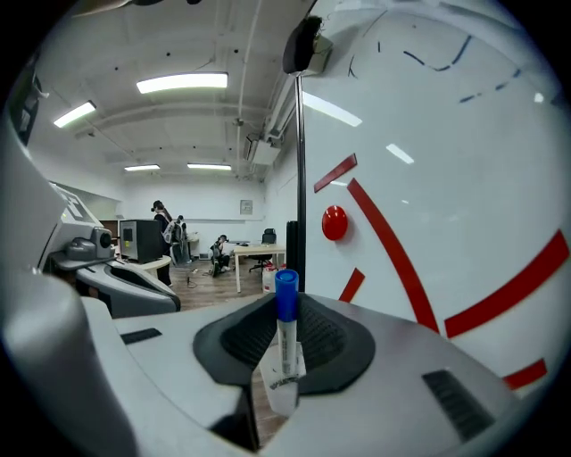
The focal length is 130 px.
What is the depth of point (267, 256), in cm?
347.7
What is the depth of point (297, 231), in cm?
18.9
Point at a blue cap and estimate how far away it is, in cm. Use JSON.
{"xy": [285, 296], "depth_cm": 9.9}
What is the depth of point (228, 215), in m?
4.46
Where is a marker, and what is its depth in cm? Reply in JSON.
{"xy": [285, 344], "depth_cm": 10.9}
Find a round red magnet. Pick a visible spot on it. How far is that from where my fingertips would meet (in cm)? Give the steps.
Where the fingertips would meet: pixel (278, 290), depth: about 10.7 cm
Round red magnet: pixel (334, 224), depth: about 10.6 cm
Forward = object depth - fingertip depth = 10.6 - 10.7 = -0.1 cm
Right of the fingertips: about 4.5 cm
Down from the fingertips: about -5.5 cm
Distance = sqrt(forward^2 + right^2 + down^2) = sqrt((-0.1)^2 + 4.5^2 + (-5.5)^2) = 7.1 cm
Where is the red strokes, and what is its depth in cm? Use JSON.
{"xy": [392, 251], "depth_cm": 6.7}
